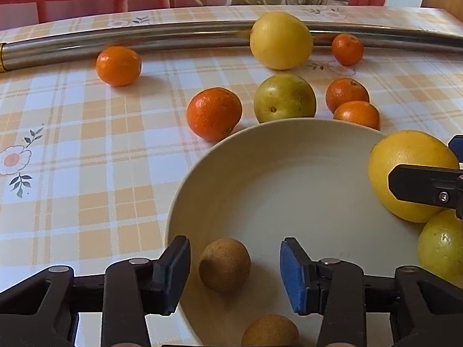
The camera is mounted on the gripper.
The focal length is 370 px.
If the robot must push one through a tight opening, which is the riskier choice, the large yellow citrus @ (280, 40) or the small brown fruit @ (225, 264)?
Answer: the large yellow citrus
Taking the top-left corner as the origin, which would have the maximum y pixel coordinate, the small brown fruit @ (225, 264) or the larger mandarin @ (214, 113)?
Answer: the small brown fruit
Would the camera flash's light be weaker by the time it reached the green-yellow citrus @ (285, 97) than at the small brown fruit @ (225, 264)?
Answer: yes
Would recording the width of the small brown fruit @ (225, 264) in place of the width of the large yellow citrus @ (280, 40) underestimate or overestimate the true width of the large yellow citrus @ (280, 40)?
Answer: underestimate
